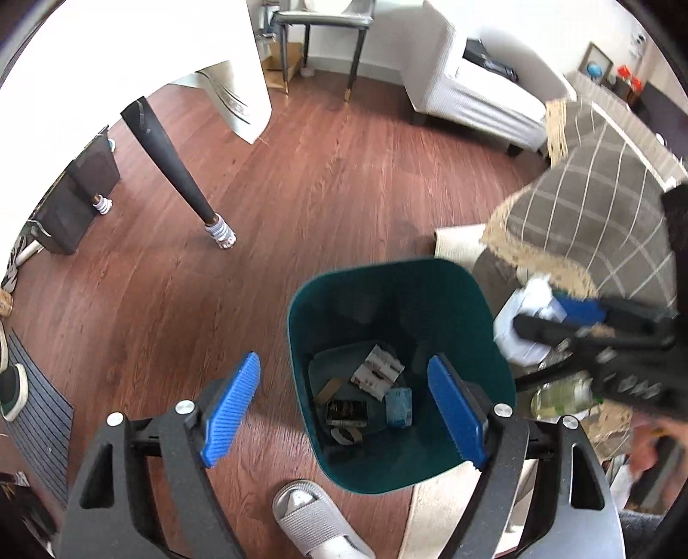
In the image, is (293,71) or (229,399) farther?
(293,71)

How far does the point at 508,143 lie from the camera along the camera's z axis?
40.79 inches

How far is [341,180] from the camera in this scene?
725mm

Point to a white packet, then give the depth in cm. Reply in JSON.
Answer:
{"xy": [379, 372], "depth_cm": 48.1}

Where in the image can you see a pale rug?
(434, 508)

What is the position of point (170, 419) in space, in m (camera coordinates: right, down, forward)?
(-0.053, 0.041, 0.061)

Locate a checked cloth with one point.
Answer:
(602, 215)

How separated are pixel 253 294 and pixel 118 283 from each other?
390 millimetres

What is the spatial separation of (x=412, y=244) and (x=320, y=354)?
361 mm

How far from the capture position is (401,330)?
0.47 meters

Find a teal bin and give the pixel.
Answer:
(297, 344)

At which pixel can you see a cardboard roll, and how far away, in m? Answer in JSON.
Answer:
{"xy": [344, 434], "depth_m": 0.408}

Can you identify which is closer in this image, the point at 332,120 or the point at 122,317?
the point at 122,317

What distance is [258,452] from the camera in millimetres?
404

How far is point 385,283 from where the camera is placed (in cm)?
31.7

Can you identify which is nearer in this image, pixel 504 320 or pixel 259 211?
pixel 504 320

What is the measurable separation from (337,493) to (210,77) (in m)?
0.70

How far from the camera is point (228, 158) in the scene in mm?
727

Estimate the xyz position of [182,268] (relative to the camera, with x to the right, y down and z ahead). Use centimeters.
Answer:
(-37.5, -3.9, 54.2)

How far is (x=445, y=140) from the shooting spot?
3.073 ft

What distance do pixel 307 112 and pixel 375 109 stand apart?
1.016 feet

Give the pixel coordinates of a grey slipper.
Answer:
(314, 516)

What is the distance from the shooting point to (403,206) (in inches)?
27.87
